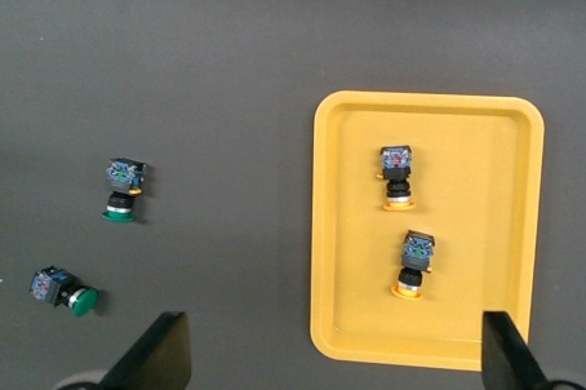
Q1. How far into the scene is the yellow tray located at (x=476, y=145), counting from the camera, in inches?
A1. 23.8 in

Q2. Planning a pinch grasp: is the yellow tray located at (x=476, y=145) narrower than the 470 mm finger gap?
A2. Yes

